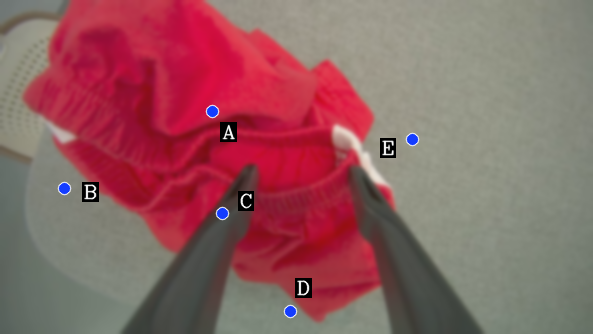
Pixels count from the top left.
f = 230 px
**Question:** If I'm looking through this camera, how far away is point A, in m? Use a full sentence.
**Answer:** Point A has a depth from the camera of 0.113 m.

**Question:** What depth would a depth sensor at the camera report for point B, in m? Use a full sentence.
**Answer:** The photo places point B at a depth of 0.157 m.

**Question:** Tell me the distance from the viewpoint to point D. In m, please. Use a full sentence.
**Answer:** In camera coordinates, point D has a depth of 0.162 m.

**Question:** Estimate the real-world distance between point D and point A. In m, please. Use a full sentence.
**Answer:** The distance separating point D and point A is roughly 0.149 m.

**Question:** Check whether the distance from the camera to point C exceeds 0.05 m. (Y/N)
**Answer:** Y

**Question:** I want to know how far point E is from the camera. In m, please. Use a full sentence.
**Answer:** The distance from the camera to point E is 0.173 m.

